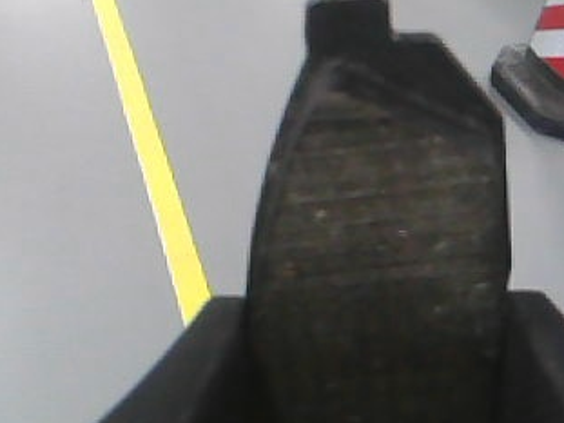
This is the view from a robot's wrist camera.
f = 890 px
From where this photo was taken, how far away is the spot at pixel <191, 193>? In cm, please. ~177.7 cm.
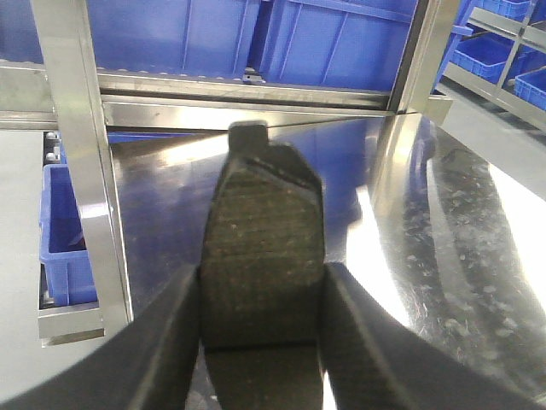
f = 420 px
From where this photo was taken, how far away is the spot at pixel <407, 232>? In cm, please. ~54.2 cm.
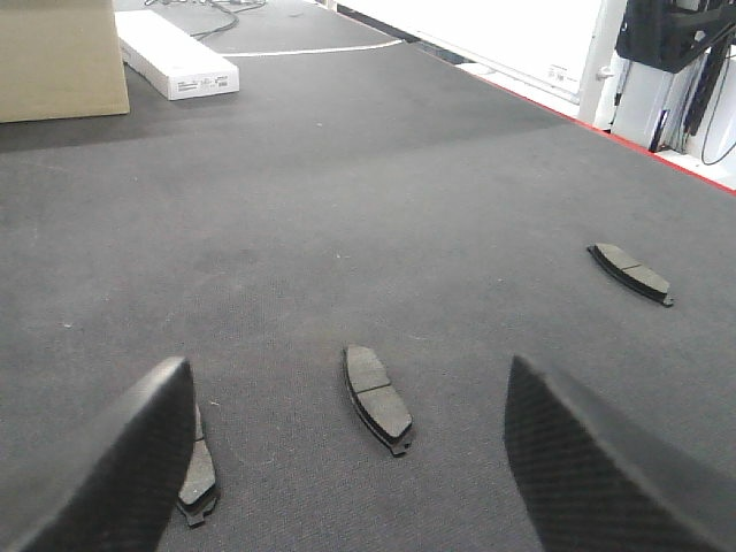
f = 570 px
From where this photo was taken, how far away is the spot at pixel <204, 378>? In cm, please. ~47.2 cm.
